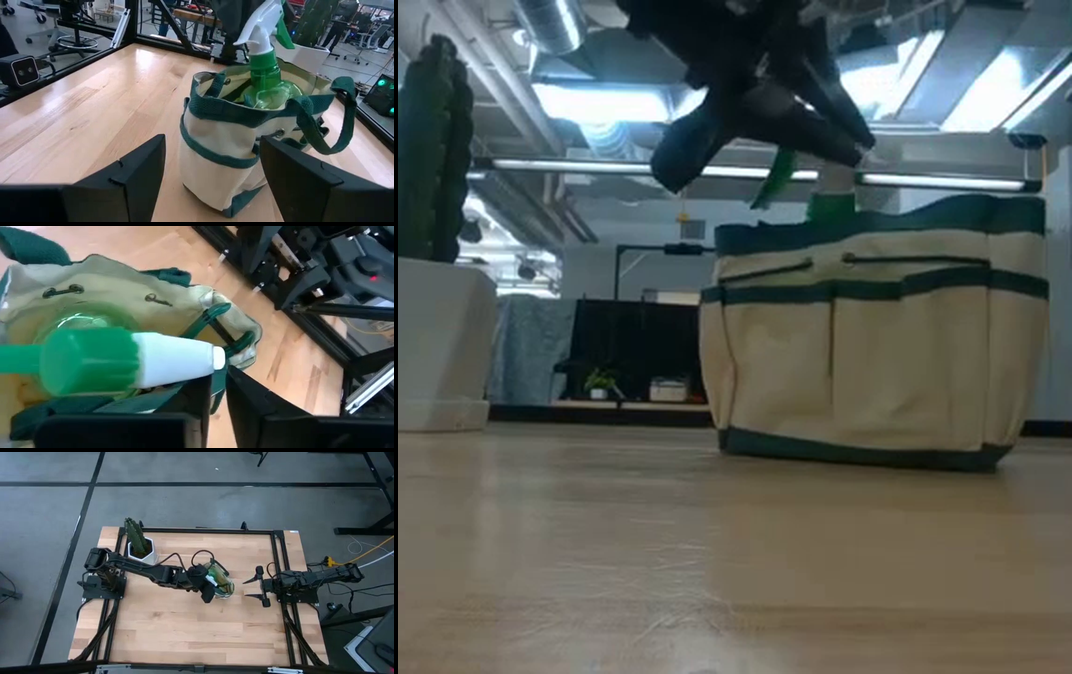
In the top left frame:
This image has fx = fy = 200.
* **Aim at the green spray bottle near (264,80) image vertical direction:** up
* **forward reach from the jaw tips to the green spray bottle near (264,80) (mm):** 97
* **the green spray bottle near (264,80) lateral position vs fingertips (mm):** right: 57
